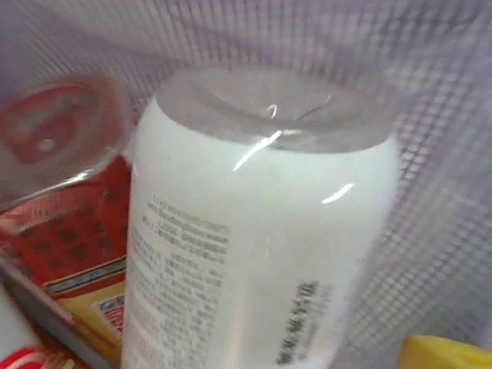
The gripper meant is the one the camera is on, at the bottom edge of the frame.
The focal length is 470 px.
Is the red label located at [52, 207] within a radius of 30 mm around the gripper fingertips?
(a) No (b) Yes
(a) No
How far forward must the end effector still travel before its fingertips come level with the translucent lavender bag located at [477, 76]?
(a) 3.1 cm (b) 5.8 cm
(a) 3.1 cm
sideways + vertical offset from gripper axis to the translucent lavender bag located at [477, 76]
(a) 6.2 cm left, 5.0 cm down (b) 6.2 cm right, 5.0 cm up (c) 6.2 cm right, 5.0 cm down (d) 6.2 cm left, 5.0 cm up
(b) 6.2 cm right, 5.0 cm up
